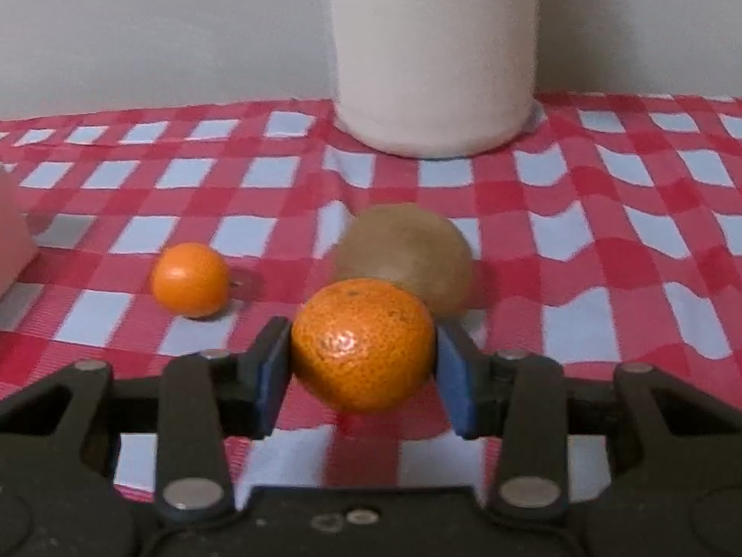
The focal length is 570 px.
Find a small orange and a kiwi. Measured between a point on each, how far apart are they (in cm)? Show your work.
Small orange: pixel (188, 281), depth ~ 21.5 cm
Kiwi: pixel (409, 247), depth ~ 19.9 cm
Difference across the image ~ 8.6 cm
Depth difference = 21.5 - 19.9 = 1.6 cm
Distance = sqrt(difference across the image**2 + depth difference**2) = sqrt(8.6**2 + 1.6**2) = 8.7 cm
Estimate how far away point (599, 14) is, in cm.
38.9
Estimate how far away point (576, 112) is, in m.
0.353
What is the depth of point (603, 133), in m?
0.328
